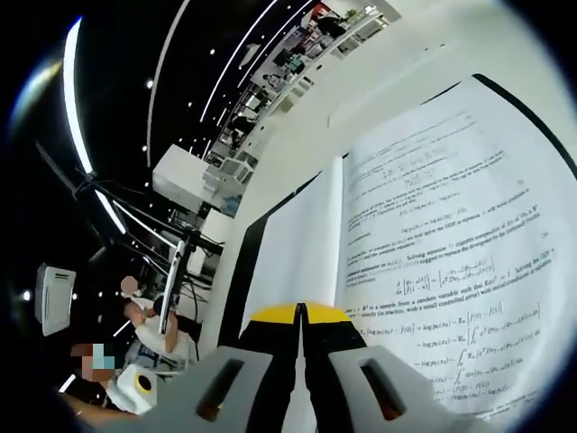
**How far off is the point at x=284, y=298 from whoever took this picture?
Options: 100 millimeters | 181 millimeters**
181 millimeters

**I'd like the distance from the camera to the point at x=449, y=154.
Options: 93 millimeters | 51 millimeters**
93 millimeters

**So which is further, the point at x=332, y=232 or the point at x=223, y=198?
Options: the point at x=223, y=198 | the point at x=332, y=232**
the point at x=223, y=198

